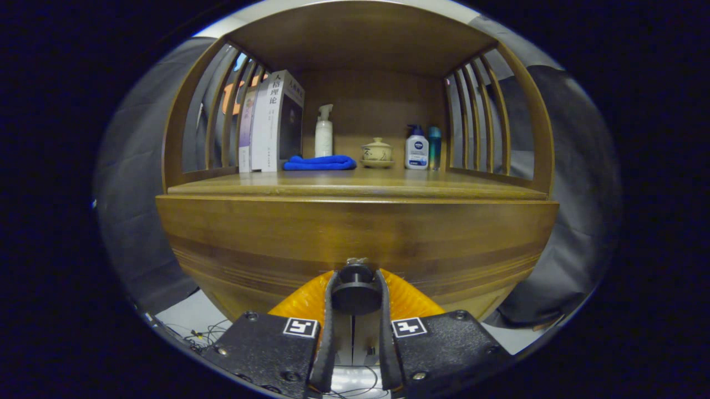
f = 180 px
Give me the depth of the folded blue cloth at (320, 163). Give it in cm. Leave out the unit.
34.0
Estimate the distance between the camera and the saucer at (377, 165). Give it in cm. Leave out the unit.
40.8
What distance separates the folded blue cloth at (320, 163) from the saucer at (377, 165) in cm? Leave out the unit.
13.8
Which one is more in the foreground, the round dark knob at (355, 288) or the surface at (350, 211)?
round dark knob at (355, 288)
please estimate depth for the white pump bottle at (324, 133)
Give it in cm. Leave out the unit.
41.4
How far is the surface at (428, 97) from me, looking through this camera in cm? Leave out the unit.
42.3
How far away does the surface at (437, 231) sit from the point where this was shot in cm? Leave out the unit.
13.7
